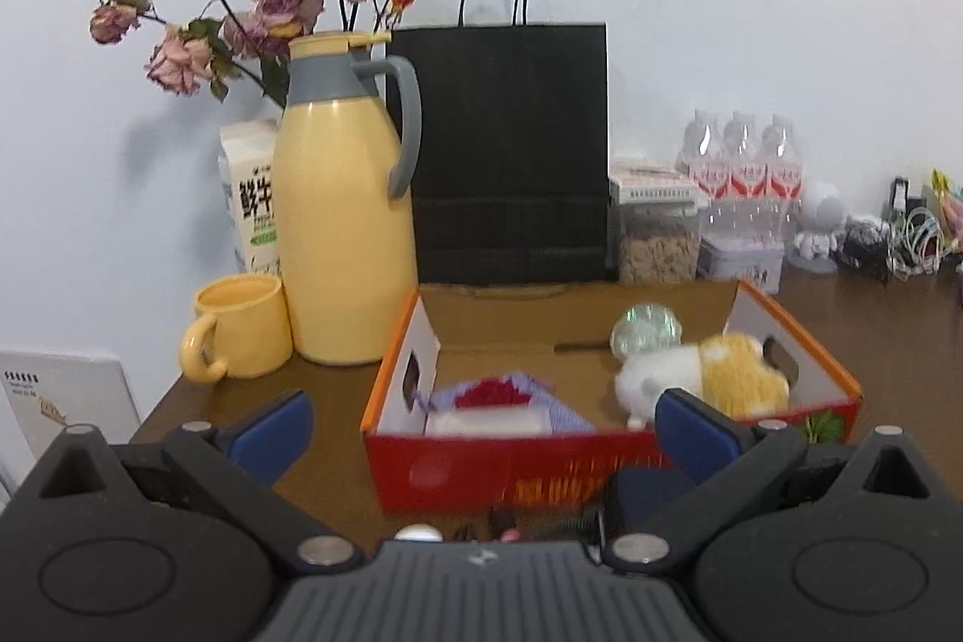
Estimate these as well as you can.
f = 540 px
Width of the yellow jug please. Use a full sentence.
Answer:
The width across the yellow jug works out to 13.2 cm.
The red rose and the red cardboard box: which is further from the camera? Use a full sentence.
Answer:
Of the red rose and the red cardboard box, the more distant from the viewpoint is the red rose.
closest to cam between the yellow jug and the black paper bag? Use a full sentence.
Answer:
Comparing how far the yellow jug and the black paper bag are from the camera, the nearer is the yellow jug.
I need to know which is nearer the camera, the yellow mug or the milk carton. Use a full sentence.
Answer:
Checking the yellow mug against the milk carton, the one with less depth is the yellow mug.
